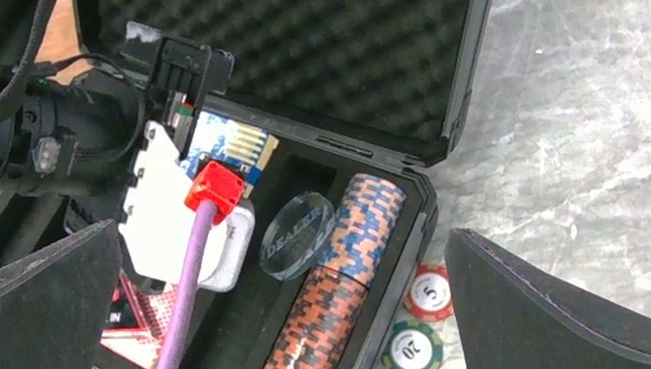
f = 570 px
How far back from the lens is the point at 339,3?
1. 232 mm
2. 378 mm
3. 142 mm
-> 2
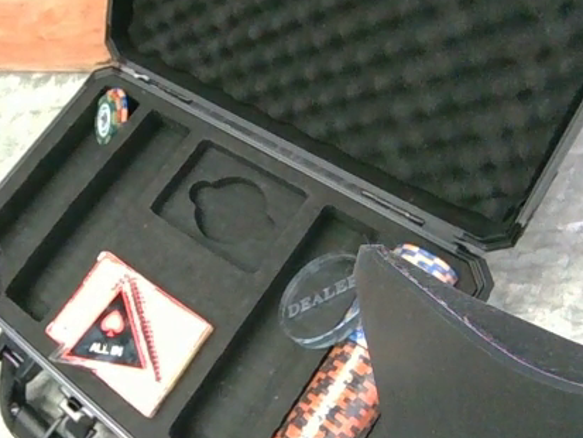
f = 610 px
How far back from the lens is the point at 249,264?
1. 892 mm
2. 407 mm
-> 2
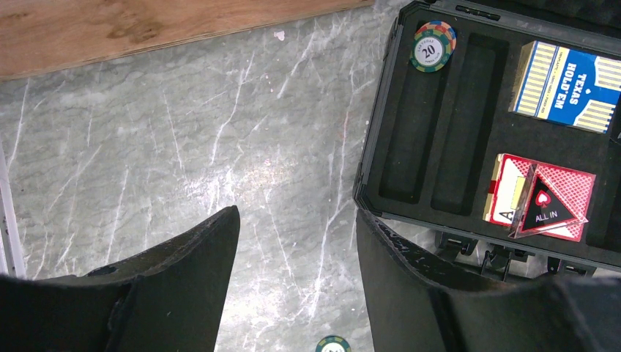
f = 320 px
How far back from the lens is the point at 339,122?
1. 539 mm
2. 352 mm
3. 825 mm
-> 2
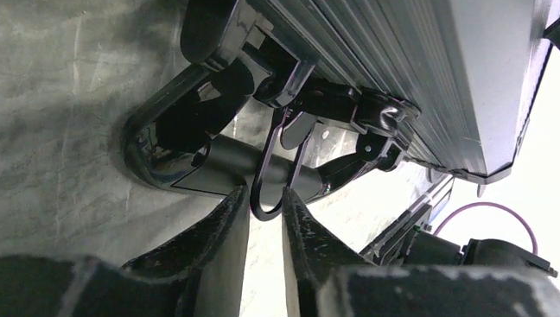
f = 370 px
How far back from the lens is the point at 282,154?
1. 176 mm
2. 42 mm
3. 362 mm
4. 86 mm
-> 1
